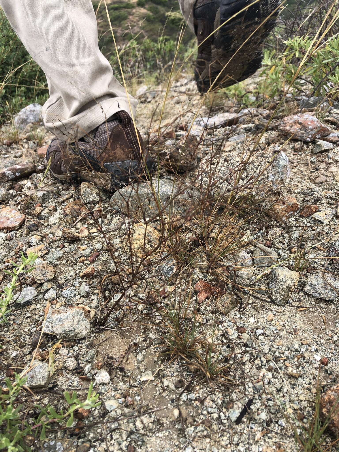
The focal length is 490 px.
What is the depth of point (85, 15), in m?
0.964
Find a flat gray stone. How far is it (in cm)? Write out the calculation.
Pixel: (147, 199)
Endpoints: (110, 200), (192, 197)
Apparent size = √((192 − 110)² + (200 − 197)²) = 82 px
Physical size ≈ 16.2 cm
Distance = focal length × physical size ÷ apparent size = 490 × 16.2 ÷ 82 = 96.8 cm
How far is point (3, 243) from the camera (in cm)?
97.1
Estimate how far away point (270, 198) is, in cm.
95.5
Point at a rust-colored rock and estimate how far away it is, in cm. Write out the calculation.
Pixel: (304, 127)
Endpoints: (280, 124), (330, 131)
Apparent size = √((330 − 280)² + (131 − 124)²) = 50 px
Physical size ≈ 11.5 cm
Distance = focal length × physical size ÷ apparent size = 490 × 11.5 ÷ 50 = 112.7 cm
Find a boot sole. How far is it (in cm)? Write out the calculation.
Pixel: (109, 173)
Endpoints: (53, 177), (153, 171)
Apparent size = √((153 − 53)² + (177 − 171)²) = 100 px
Physical size ≈ 20.2 cm
Distance = focal length × physical size ÷ apparent size = 490 × 20.2 ÷ 100 = 99.0 cm
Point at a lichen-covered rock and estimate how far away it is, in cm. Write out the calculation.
Pixel: (69, 322)
Endpoints: (44, 326), (92, 317)
Apparent size = √((92 − 44)² + (326 − 317)²) = 49 px
Physical size ≈ 7.9 cm
Distance = focal length × physical size ÷ apparent size = 490 × 7.9 ÷ 49 = 79.0 cm
